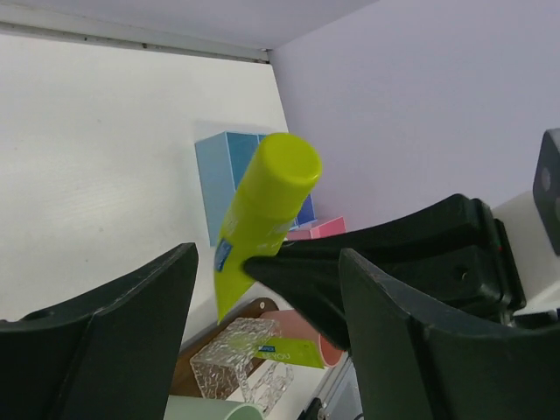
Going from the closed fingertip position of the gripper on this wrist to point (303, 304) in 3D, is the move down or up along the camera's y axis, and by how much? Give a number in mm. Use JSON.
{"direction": "down", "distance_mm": 37}

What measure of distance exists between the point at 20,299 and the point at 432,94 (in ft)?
2.288

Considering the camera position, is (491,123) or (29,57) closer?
(29,57)

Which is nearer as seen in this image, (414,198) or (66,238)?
(66,238)

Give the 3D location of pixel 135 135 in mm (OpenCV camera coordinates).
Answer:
(-188, -104, 451)

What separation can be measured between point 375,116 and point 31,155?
59.7 cm

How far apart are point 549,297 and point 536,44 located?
0.589 m

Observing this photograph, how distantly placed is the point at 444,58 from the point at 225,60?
398 mm

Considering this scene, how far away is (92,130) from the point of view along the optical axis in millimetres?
404

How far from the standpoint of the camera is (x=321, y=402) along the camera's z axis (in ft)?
2.442

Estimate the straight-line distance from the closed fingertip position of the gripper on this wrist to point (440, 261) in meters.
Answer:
0.080

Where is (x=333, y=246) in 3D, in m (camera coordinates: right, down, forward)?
(0.031, 0.018, 0.191)

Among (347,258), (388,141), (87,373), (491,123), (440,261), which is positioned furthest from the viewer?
(388,141)

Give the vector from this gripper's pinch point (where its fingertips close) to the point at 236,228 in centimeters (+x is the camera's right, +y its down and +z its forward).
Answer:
(-1.6, -0.9, 2.9)

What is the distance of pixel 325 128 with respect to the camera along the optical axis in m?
0.772

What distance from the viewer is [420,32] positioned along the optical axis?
62.6 cm

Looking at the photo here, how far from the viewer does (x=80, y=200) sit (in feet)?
1.259

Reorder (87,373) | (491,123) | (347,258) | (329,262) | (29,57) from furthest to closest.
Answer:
(491,123) > (29,57) > (329,262) > (347,258) > (87,373)

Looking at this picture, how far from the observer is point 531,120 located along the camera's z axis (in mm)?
581

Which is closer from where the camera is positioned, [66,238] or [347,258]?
[347,258]

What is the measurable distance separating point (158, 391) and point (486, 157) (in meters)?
0.691

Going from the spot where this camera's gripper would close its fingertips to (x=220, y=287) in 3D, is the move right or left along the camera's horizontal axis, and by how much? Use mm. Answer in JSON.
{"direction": "left", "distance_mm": 31}

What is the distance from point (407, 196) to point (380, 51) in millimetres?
295

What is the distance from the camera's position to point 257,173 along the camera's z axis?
14.5 centimetres

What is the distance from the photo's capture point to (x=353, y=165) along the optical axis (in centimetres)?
76.2

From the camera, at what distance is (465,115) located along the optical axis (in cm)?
62.7

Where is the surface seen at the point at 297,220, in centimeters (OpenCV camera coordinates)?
(3.8, 1.4, 66.5)
